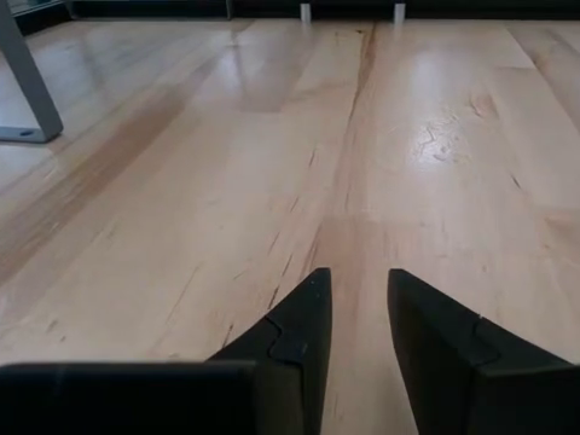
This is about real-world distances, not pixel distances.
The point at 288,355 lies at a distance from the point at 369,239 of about 10.2 cm.
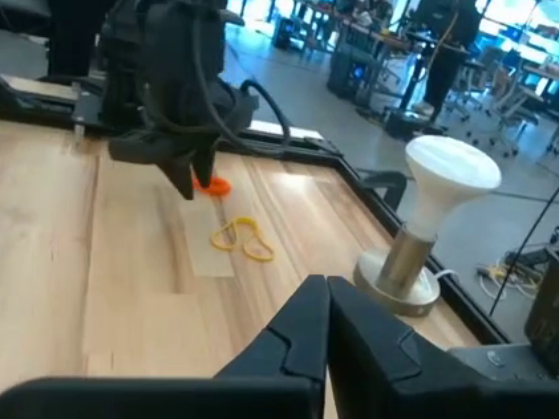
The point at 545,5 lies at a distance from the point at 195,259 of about 540.8 cm.
